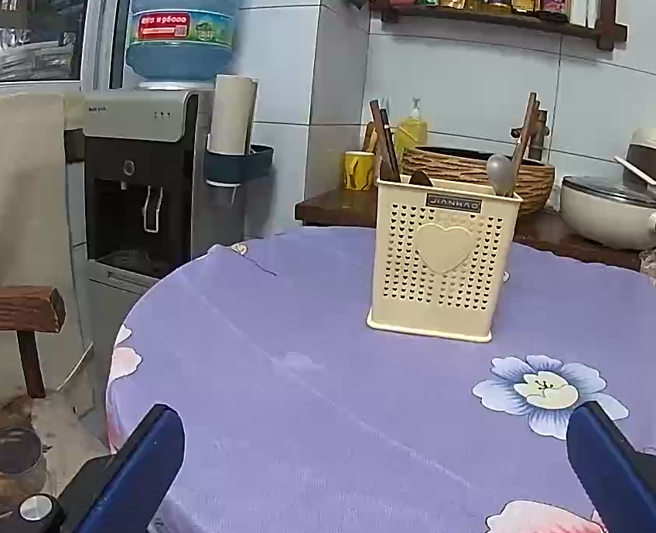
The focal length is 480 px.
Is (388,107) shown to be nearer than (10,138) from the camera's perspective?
No

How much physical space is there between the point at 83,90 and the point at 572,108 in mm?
1354

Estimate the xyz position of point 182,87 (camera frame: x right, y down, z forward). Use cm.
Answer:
(-32.6, -39.0, 95.8)

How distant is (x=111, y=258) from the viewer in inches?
43.14

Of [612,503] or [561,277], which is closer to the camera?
[612,503]

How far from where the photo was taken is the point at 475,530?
9.34 inches

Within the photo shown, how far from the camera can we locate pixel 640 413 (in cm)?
33.5

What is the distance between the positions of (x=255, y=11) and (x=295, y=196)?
49.3 cm

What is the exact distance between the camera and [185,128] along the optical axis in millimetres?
910

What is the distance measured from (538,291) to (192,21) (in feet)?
2.872

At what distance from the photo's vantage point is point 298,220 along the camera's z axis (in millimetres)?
1189

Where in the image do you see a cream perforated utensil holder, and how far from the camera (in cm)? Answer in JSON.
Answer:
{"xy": [440, 264], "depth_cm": 45.9}

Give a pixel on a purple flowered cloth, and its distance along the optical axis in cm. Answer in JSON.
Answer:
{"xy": [374, 411], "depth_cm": 35.5}

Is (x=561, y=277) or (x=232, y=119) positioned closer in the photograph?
(x=561, y=277)

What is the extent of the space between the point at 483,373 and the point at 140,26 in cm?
98.9

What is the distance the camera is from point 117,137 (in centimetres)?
95.9

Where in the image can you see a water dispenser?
(145,179)

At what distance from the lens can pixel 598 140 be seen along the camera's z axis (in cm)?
122.0

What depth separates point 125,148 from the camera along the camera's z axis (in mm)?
966

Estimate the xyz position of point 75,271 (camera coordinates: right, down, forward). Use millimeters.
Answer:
(-646, 11, 1091)
